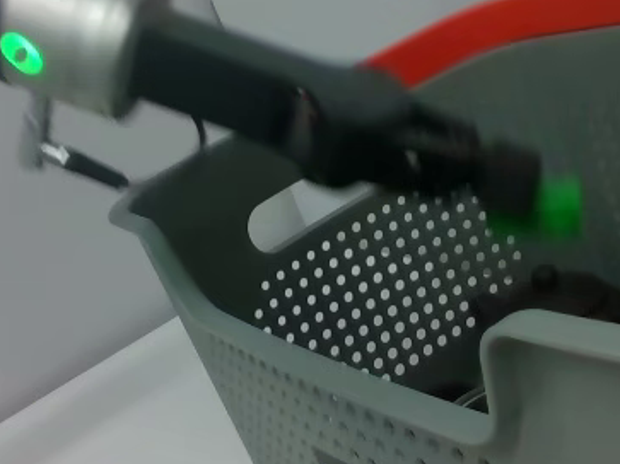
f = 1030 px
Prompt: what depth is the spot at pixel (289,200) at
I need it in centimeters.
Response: ~94.6 centimeters

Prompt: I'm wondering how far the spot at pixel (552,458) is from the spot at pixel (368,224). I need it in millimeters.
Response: ~312 millimeters

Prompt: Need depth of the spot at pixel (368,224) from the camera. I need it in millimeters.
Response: ~554 millimeters

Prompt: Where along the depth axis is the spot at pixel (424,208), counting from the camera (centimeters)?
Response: ~56.6 centimeters

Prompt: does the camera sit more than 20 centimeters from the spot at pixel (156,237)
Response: Yes

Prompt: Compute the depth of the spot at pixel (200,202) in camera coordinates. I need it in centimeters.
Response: ~50.1 centimeters

